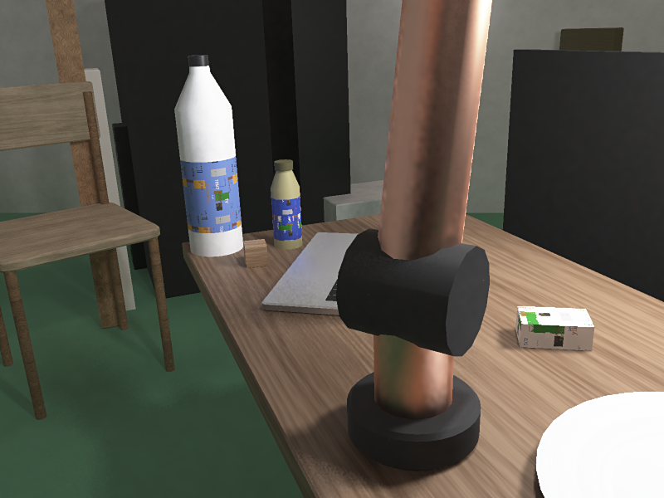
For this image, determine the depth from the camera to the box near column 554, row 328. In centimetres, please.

Maybe 68 cm.

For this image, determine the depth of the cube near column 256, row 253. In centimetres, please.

Maybe 95 cm.

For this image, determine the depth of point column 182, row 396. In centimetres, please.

Maybe 179 cm.

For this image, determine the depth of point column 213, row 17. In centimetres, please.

Maybe 221 cm.

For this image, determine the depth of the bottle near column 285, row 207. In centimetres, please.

Maybe 101 cm.

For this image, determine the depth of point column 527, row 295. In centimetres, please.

Maybe 83 cm.

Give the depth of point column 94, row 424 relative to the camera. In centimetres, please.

I'd say 167 cm.

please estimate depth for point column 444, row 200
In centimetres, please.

Estimated at 47 cm.

